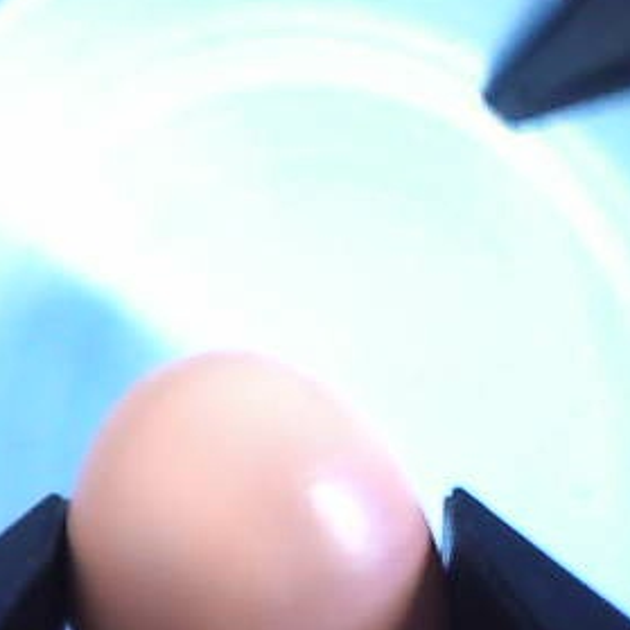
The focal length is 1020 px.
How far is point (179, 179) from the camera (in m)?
0.201
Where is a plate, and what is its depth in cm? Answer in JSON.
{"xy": [206, 132], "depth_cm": 20.2}
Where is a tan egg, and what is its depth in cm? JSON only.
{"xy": [260, 583], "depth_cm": 9.3}
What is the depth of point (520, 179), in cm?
22.7
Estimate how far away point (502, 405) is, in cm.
22.2
